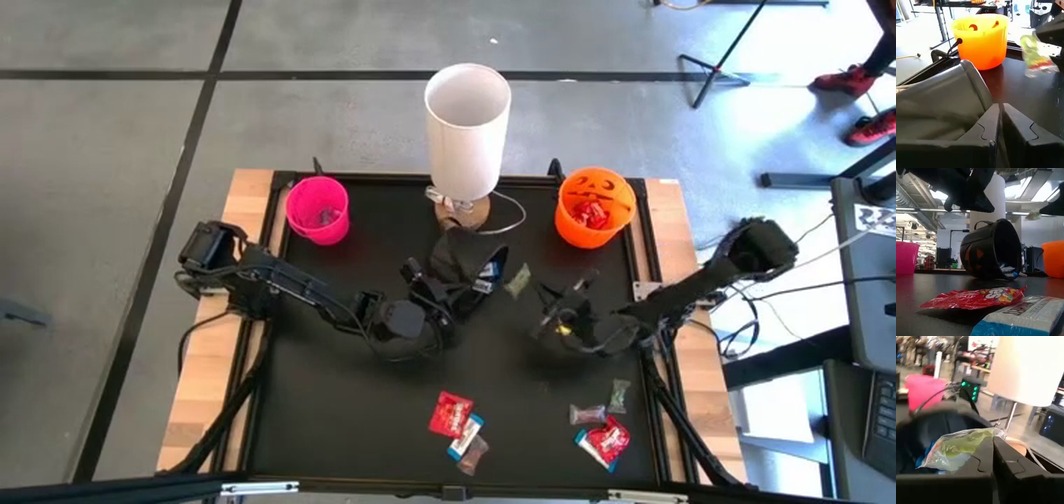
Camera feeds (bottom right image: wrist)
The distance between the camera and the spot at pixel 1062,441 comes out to 8.8 feet.
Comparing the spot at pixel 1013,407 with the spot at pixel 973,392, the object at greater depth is the spot at pixel 973,392.
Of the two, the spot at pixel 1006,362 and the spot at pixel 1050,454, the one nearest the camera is the spot at pixel 1006,362.
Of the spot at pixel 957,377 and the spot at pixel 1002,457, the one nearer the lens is the spot at pixel 1002,457.
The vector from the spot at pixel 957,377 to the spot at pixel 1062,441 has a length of 9.9 feet.
